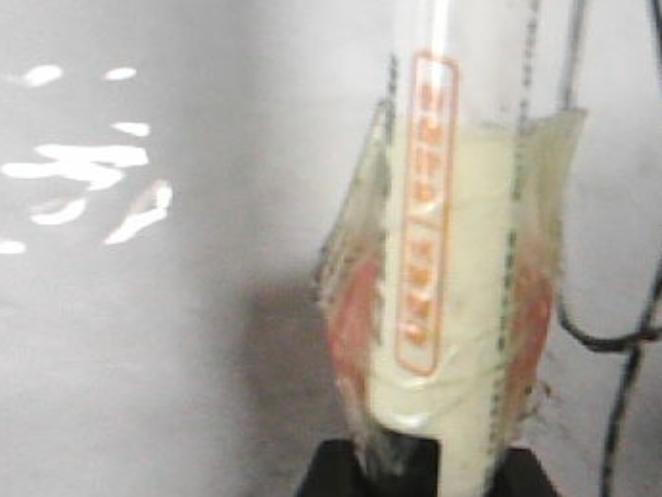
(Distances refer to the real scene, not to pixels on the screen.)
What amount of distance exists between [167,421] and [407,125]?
0.06 m

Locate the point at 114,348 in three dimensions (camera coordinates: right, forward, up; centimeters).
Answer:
(-2.7, 12.2, -1.2)

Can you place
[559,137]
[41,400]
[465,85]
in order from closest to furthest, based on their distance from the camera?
[465,85]
[41,400]
[559,137]

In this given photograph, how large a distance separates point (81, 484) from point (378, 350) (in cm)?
4.5

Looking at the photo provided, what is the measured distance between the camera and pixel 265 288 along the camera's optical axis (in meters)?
0.13

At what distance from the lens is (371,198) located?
10.5cm

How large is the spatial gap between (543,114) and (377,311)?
0.217 feet

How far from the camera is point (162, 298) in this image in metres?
0.12

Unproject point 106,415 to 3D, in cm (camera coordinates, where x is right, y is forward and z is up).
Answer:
(-2.8, 12.2, -2.1)

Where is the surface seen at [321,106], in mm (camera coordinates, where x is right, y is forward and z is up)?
(-1, 132, 20)

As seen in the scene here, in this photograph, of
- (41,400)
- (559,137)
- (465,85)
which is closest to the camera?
(465,85)

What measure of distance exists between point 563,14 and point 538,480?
8.4 cm

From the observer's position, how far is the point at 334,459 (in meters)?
0.11

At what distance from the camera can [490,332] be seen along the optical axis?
9.8cm

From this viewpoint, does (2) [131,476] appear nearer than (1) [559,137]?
Yes

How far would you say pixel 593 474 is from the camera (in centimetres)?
17.0

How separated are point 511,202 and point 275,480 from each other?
6.2 centimetres

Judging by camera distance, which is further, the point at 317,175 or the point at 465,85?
the point at 317,175

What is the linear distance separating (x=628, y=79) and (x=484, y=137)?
0.275 ft

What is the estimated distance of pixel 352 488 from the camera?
100 mm

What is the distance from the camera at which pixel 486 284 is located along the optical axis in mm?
96

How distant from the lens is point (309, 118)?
0.431 feet

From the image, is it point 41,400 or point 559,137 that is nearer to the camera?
point 41,400
